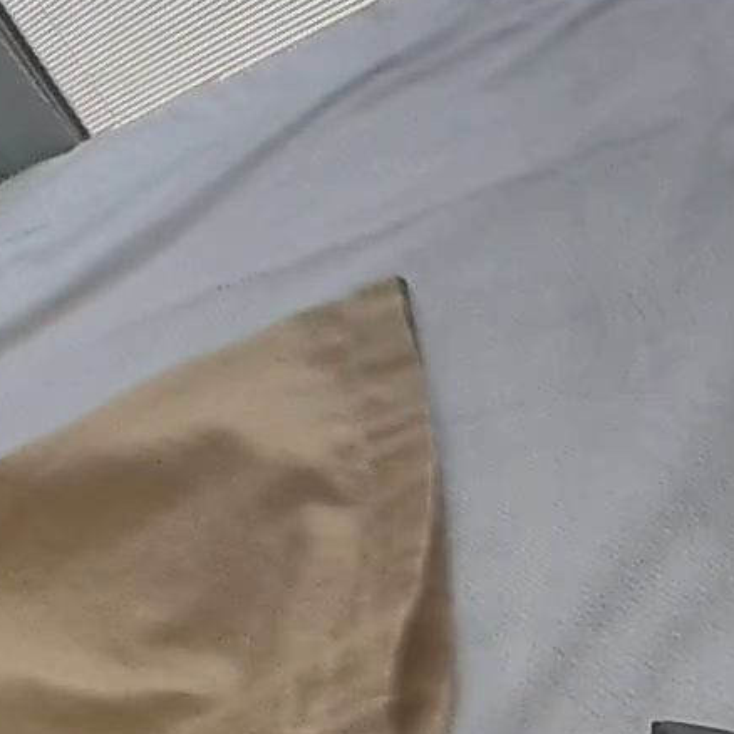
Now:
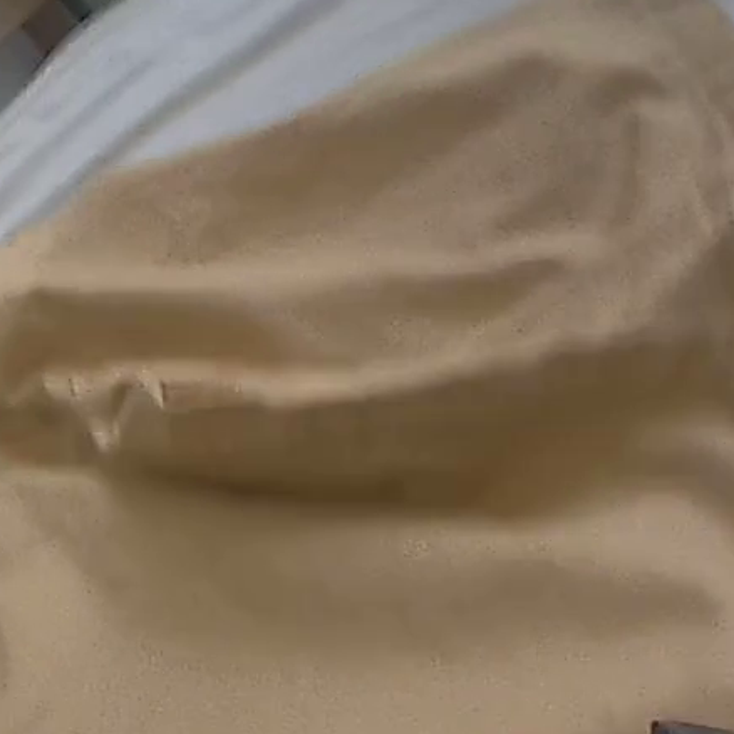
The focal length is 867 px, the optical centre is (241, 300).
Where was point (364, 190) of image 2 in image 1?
[55, 554]
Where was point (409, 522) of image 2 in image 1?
out of view
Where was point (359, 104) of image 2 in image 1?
[58, 459]
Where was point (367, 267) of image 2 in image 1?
[22, 664]
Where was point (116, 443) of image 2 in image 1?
out of view
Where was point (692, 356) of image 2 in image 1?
out of view
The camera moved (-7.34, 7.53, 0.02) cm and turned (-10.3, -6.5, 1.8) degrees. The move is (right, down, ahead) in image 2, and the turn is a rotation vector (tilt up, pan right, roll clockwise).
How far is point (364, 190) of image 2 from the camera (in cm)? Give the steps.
In image 1: (55, 554)
Lens distortion: too large to triangulate
Depth ≈ 30.9 cm
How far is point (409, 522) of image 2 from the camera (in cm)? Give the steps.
In image 1: out of view, so can't triangulate
Depth ≈ 18.9 cm
